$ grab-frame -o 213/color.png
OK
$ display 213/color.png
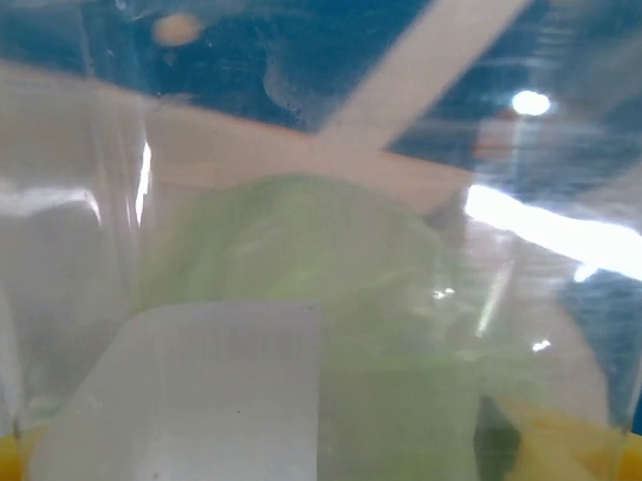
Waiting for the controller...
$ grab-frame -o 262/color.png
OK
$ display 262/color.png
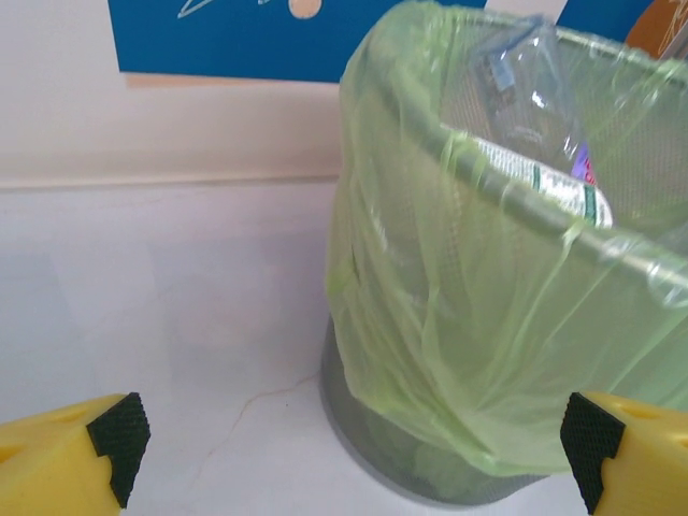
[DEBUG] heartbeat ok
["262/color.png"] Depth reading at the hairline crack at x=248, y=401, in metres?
About 0.350 m.
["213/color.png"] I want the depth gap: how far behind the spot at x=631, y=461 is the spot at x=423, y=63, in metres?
About 0.446 m.
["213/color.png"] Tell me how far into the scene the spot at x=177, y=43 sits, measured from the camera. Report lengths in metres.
About 0.425 m.
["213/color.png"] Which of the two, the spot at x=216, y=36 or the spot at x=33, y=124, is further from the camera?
The spot at x=216, y=36.
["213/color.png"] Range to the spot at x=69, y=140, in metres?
About 0.371 m.
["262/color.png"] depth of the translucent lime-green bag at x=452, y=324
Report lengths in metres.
About 0.168 m.
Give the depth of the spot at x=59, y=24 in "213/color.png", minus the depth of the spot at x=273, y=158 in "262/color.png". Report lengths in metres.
-0.212 m.
